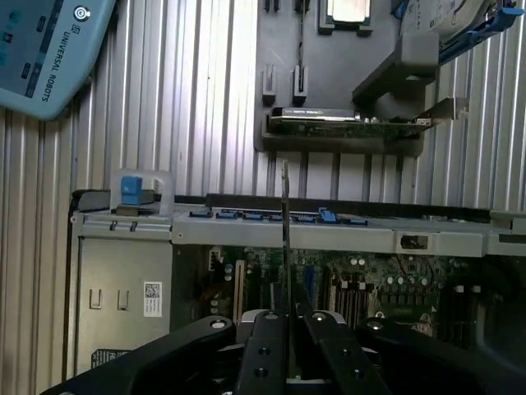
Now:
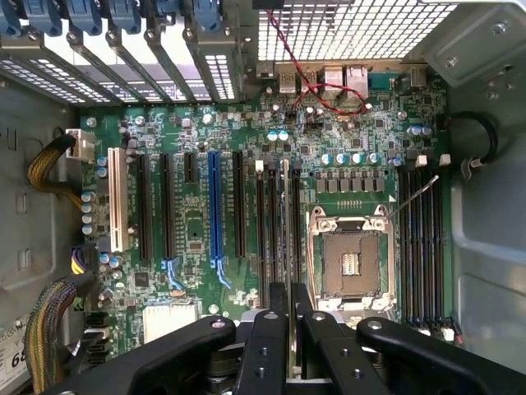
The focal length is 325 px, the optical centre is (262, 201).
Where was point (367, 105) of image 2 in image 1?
hidden
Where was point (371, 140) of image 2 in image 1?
[422, 266]
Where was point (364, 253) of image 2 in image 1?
hidden
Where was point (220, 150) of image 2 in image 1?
[313, 265]
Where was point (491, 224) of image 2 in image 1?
[507, 346]
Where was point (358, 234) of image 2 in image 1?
hidden
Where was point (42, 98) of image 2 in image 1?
hidden
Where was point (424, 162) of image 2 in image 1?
[461, 291]
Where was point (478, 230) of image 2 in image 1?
[496, 345]
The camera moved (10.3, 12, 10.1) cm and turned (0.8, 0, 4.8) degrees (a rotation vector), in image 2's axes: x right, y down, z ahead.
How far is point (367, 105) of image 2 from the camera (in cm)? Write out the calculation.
In image 1: hidden, so can't triangulate
Depth by eye ≈ 27.2 cm
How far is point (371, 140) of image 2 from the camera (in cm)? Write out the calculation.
In image 1: (422, 266)
Lens distortion: small
Corrected for the turn = (422, 266) rotated by (-0.8, 0, -4.8) degrees = (427, 257)
Disparity in y = 257 − 140 = 117 px
Pixels from centre = 257 − 201 = 56 px
Depth = (focal length × move down − pixels from centre × move ahead) ÷ disparity = (325 × 12 − 56 × 10.1) ÷ 117 = (3900 − 565.6) ÷ 117 = 3334.4 ÷ 117 = 28.5 cm
